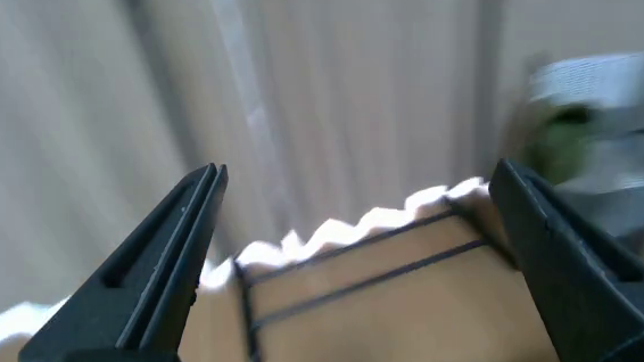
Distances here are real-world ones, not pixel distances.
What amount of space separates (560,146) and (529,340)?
0.458m

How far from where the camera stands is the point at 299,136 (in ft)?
3.552

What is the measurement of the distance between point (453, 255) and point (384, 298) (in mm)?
255

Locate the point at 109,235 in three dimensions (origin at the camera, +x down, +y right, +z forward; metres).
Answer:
(0.161, -0.631, 1.115)

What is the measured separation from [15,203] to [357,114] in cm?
93.4

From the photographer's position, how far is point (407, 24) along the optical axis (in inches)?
38.95

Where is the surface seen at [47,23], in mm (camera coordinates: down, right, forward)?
(-325, -567, 787)

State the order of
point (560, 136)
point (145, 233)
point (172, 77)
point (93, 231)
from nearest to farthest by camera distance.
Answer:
point (145, 233) → point (560, 136) → point (172, 77) → point (93, 231)

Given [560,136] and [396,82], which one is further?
[396,82]

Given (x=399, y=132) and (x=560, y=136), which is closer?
(x=560, y=136)

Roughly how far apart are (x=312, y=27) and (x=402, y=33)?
0.243m

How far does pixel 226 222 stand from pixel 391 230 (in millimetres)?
529

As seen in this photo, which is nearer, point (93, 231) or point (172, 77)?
point (172, 77)

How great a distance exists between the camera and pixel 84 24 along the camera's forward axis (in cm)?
81.8

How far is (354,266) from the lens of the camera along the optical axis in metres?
1.135

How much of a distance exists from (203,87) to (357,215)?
619 millimetres

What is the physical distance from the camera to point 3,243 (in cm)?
102.2

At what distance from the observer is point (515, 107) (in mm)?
1177

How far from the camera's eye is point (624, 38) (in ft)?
3.774

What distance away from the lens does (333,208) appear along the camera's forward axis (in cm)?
123.1

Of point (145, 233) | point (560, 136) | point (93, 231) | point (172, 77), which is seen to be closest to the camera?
point (145, 233)

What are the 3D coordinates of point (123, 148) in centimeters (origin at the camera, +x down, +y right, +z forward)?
(-8.4, -51.2, 97.2)

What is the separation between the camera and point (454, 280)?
1.026m
